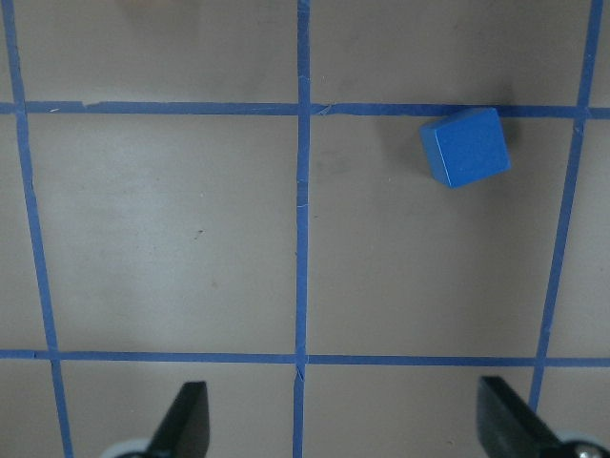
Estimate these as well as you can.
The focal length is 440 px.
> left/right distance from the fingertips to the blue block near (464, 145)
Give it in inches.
Right 4.2in
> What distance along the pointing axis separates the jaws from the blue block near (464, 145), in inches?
7.5in
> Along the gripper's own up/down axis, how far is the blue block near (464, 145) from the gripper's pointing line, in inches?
Up 4.0in
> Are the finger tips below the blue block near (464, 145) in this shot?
Yes
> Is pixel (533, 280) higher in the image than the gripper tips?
Yes
